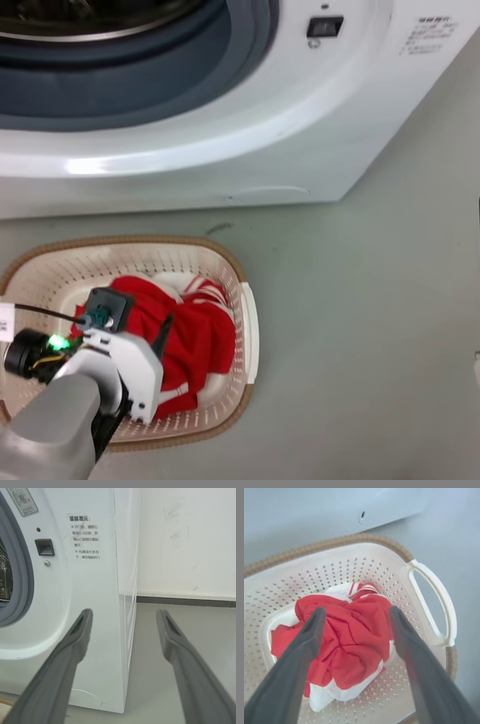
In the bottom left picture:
What's the distance between the printed label at x=85, y=537 and the spot at x=228, y=668?

Close to 26.4 inches.

how much behind the spot at x=69, y=585 is the white wall at x=208, y=537

17.8 inches behind.

How far apart are the white wall at x=208, y=537 and the dark baseboard at x=201, y=602 in real space, point to point?

Best guess: 13.2 inches.

What's the camera depth reading for the printed label at x=85, y=537?

It's about 7.2 inches away.

how far is the spot at x=62, y=528 from the spot at x=16, y=604 in real life

My estimate is 7.0 inches.

Depth to the dark baseboard at x=201, y=602, please.

Its depth is about 33.8 inches.

Determine the additional camera distance of the spot at x=228, y=668 over the spot at x=102, y=584.

14.2 inches farther.

